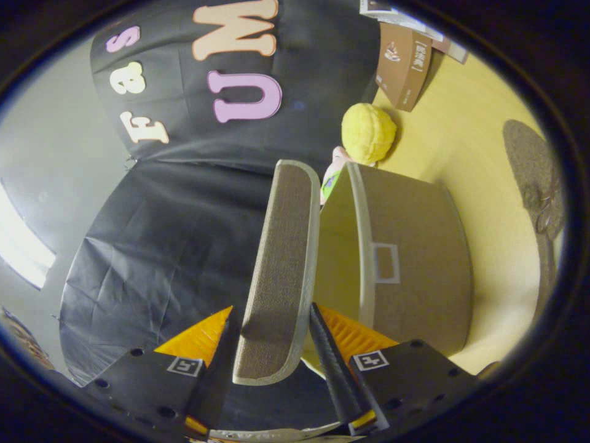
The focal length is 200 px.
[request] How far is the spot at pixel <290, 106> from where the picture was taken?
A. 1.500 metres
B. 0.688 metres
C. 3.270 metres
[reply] B
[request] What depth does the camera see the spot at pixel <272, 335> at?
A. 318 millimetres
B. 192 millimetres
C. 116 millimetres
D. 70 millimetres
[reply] C
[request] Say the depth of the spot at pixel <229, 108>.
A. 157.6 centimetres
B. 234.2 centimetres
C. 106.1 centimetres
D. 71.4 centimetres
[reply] D
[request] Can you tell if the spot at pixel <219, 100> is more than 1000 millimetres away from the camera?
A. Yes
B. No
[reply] B
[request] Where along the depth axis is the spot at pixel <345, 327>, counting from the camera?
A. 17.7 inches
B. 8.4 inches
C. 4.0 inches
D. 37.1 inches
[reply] C
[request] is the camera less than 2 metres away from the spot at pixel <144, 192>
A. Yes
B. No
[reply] A
